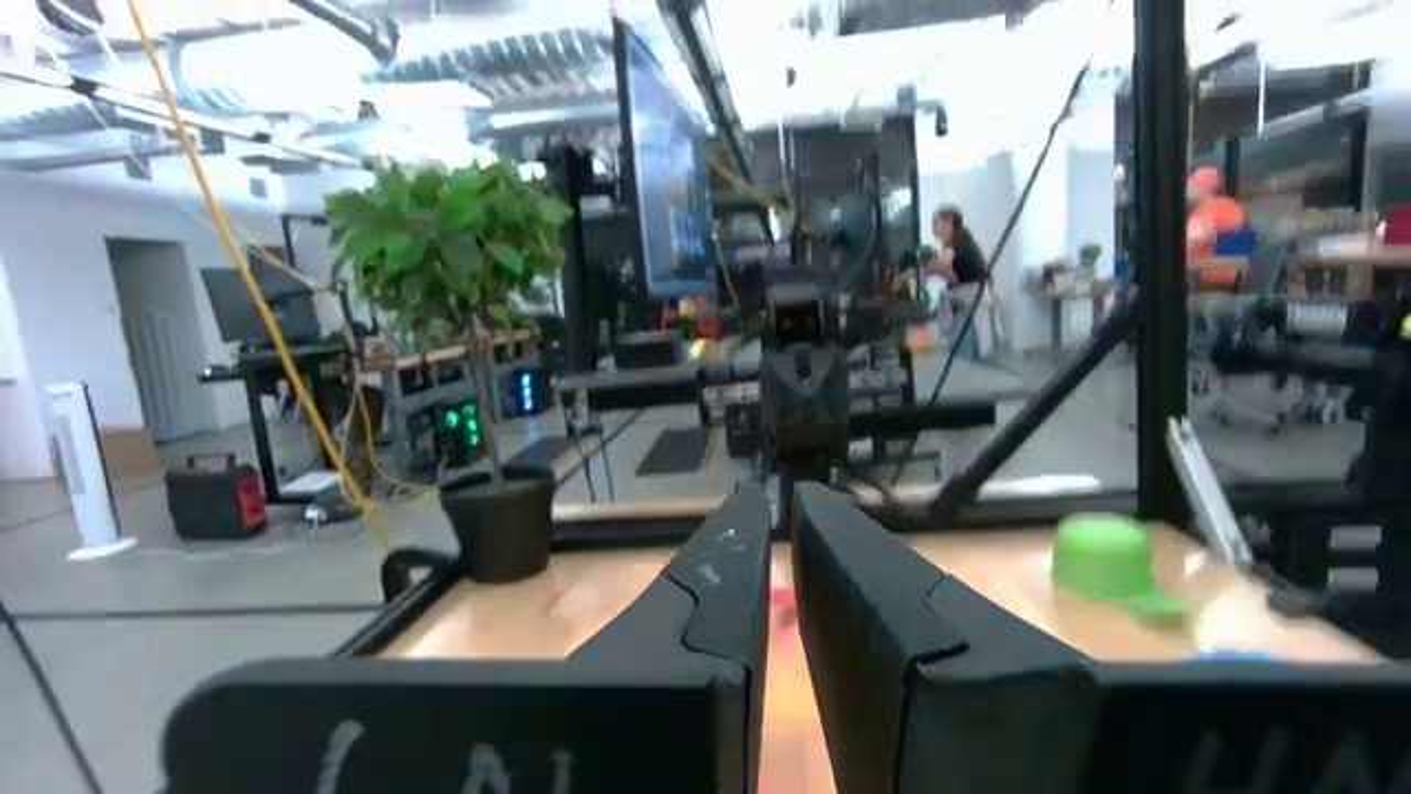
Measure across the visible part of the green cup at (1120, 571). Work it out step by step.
Real size ≈ 6.8 cm
Edge pixels: (1111, 600), (1137, 522)
Size in pixels = √((1137 − 1111)² + (600 − 522)²) = 82 px
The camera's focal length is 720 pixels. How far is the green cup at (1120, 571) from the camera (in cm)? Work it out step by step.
Depth = focal length × real size / size in pixels = 720 × 6.8 / 82 = 59.7 cm
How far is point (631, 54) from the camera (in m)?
1.10
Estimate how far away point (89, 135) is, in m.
5.03
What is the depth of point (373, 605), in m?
2.87
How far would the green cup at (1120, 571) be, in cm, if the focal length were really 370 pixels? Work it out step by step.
Depth = focal length × real size / size in pixels = 370 × 6.8 / 82 = 30.7 cm
